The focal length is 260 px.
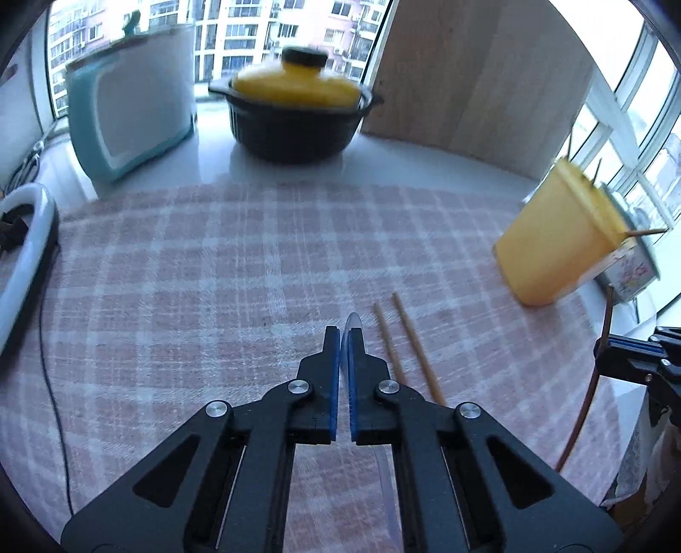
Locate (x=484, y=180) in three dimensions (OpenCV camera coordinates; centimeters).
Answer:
(24.7, -15.4, 38.7)

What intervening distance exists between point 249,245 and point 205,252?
0.116ft

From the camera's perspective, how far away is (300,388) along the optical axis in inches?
3.02

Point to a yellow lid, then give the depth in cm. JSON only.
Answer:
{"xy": [296, 84], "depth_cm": 19.9}

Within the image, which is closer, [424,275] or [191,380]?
[191,380]

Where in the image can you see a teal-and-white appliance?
(132, 106)

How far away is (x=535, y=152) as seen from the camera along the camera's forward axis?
44.2 cm

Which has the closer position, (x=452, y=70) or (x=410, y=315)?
(x=410, y=315)

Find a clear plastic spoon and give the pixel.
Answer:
(352,320)

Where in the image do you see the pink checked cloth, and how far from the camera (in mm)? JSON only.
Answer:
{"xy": [213, 277], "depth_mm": 173}

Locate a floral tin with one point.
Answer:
(630, 268)

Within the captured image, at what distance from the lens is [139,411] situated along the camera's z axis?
108 mm

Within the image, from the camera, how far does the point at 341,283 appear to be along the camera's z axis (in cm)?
19.8

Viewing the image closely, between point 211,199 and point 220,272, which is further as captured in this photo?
point 211,199

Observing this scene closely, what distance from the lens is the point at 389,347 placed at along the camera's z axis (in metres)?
0.179

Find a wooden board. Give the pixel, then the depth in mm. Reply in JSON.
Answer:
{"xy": [477, 72], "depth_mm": 288}

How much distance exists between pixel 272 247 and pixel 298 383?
0.454ft

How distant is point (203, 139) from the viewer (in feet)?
0.857

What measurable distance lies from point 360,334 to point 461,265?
177 millimetres

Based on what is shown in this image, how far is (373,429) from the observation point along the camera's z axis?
0.064m

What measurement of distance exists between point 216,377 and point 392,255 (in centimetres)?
16.9

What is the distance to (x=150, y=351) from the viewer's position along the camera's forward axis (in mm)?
132

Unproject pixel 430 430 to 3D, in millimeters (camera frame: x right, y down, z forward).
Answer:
(24, 43, 58)
